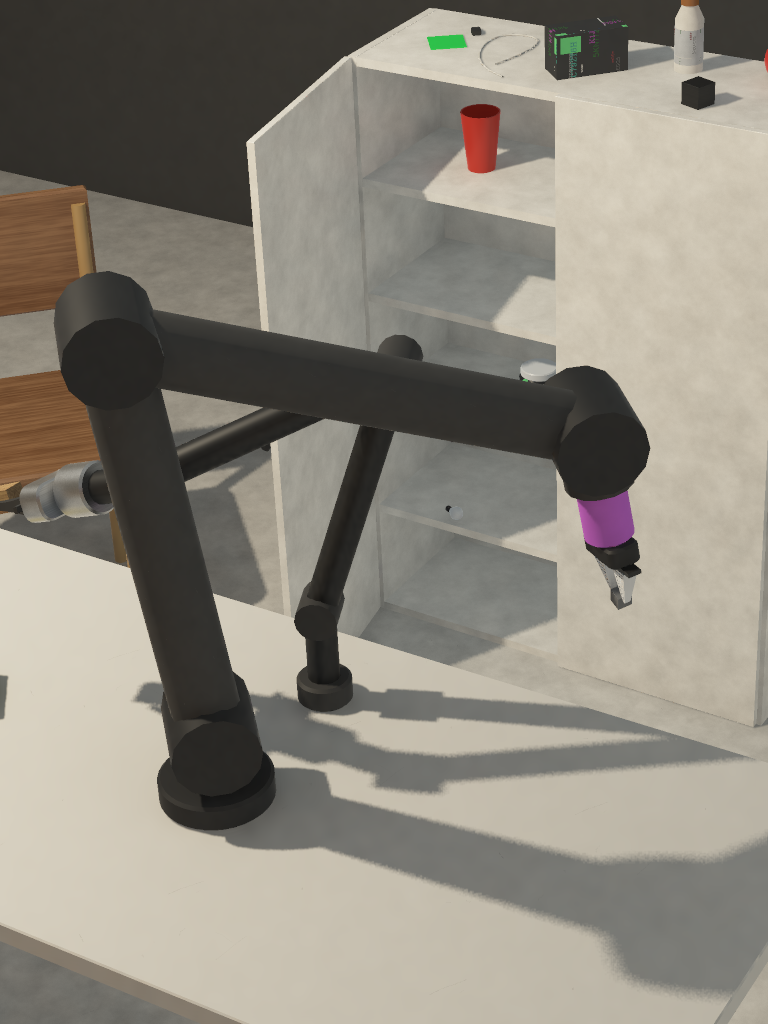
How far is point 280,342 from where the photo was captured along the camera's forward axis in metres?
2.468

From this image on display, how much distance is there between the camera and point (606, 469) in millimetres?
2584

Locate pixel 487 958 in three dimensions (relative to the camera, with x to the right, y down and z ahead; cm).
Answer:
(11.4, 49.1, 250.2)

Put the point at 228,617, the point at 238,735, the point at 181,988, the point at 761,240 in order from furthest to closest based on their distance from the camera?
the point at 761,240, the point at 228,617, the point at 238,735, the point at 181,988

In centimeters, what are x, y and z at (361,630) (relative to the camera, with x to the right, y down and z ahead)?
(-4.5, 23.7, 455.8)

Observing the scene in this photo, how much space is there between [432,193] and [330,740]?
150.6cm

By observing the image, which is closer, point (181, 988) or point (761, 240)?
point (181, 988)

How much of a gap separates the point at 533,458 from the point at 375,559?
1.254 feet

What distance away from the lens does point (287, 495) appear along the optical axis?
4.084 metres

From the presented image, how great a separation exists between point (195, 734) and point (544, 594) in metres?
2.059

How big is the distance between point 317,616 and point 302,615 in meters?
0.019

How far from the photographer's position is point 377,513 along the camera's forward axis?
14.851 feet

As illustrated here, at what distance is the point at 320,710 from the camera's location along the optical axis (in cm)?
290.1

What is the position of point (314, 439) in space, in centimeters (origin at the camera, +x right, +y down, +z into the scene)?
(-12.7, -13.3, 416.2)

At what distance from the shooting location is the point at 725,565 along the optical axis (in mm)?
4099

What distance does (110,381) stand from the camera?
2.395m

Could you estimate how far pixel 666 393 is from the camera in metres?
3.992

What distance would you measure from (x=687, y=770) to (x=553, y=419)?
501mm

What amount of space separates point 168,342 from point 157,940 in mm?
674

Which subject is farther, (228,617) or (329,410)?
(228,617)

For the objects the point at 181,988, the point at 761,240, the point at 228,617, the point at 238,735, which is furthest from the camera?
the point at 761,240

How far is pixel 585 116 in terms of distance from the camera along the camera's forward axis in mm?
3816

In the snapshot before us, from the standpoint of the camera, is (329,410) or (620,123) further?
(620,123)
